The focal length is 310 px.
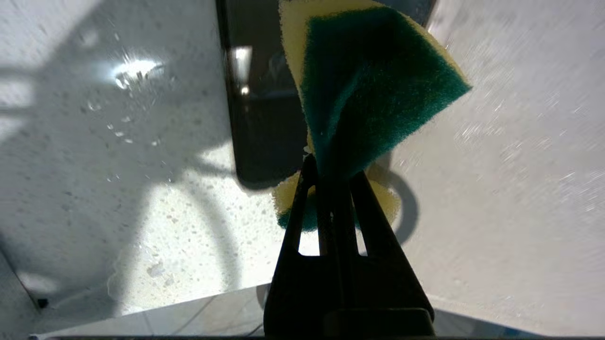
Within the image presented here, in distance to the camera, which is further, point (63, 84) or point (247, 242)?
point (247, 242)

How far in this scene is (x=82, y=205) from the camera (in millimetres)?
205

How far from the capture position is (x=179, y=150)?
0.205 m

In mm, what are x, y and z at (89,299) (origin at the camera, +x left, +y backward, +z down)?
(169, -239, 99)

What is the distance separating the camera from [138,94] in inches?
7.24

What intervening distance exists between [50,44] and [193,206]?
125 millimetres

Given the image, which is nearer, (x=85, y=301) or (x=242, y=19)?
(x=242, y=19)

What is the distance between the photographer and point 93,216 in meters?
0.210

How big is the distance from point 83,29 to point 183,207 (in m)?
0.123

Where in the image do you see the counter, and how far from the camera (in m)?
(118, 203), 0.210 m

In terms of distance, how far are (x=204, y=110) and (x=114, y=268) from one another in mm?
144

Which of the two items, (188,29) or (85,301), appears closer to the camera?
(188,29)

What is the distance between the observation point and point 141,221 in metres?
0.220

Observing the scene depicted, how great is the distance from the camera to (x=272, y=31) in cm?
18.6

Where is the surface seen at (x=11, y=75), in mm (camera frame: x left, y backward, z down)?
(157, -163, -53)

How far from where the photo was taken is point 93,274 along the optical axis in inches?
9.08

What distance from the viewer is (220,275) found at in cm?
26.1

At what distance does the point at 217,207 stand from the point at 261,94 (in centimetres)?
9.1

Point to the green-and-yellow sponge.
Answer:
[369, 89]
